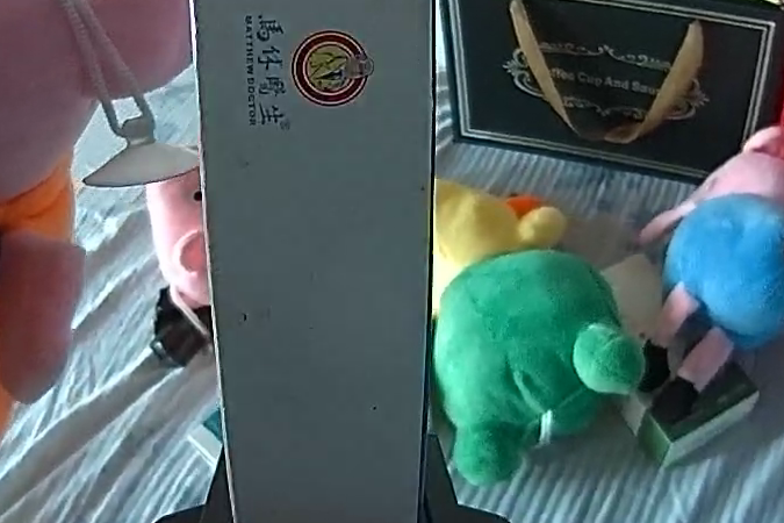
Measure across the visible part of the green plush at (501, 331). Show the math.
True size: about 11.8 cm
Edges: (461, 270), (569, 434)
Size in the image = sqrt((569 - 461)^2 + (434 - 270)^2) = 196 px
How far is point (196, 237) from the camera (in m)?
0.475
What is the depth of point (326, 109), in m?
0.067
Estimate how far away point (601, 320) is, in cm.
37.9
